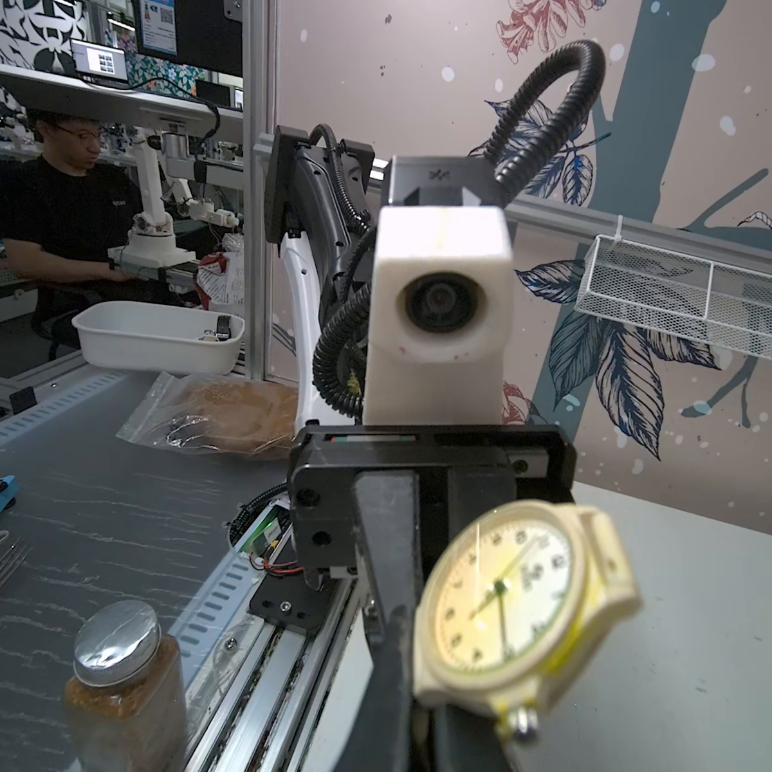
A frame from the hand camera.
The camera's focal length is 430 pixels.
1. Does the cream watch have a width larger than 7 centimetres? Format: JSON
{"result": false}
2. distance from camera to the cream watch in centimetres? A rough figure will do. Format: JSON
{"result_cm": 7}
